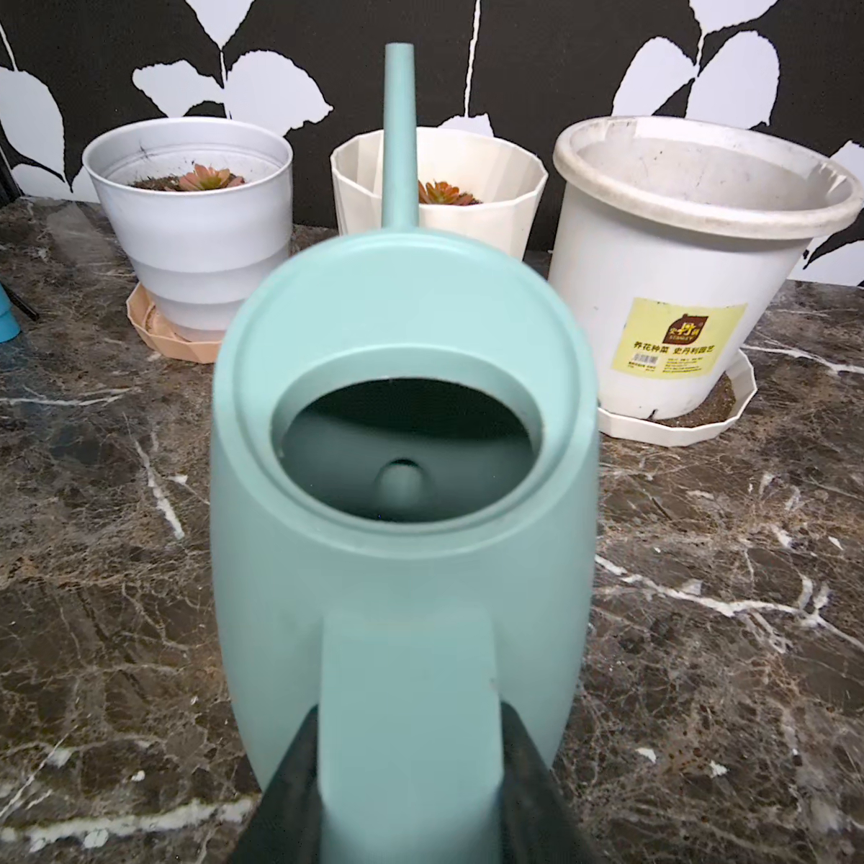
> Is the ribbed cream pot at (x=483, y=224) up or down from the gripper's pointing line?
Up
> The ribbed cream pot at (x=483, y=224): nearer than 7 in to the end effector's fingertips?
No
